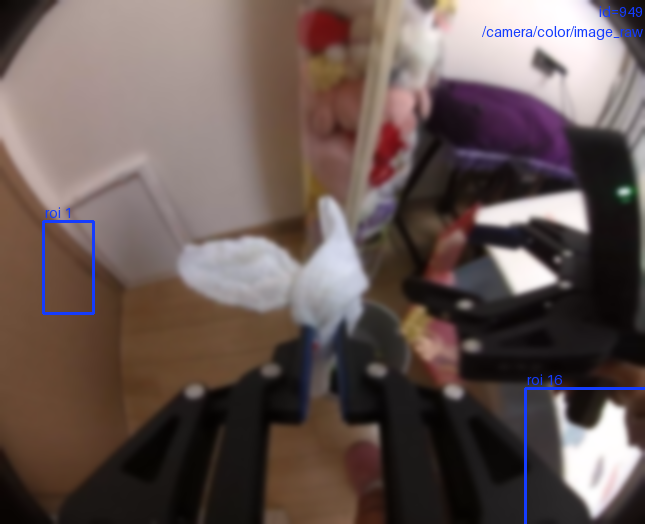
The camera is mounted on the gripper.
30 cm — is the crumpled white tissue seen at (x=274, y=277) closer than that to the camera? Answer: Yes
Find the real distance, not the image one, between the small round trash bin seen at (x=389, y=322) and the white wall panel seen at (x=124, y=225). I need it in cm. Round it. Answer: 86 cm
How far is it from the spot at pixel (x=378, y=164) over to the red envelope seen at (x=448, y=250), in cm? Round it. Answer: 31 cm
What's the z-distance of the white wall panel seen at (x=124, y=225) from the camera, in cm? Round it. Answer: 62 cm
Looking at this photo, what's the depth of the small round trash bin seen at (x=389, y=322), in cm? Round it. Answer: 56 cm
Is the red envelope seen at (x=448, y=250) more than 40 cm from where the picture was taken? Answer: No
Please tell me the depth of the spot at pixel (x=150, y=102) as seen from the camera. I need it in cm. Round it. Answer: 40 cm
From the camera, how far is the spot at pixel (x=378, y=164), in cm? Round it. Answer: 42 cm
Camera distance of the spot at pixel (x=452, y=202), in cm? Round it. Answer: 97 cm
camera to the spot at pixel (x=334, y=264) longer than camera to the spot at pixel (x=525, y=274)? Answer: No
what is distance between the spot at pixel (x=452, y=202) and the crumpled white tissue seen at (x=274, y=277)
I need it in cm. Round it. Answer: 107 cm
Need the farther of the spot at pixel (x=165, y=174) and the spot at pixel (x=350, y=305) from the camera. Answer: The spot at pixel (x=165, y=174)
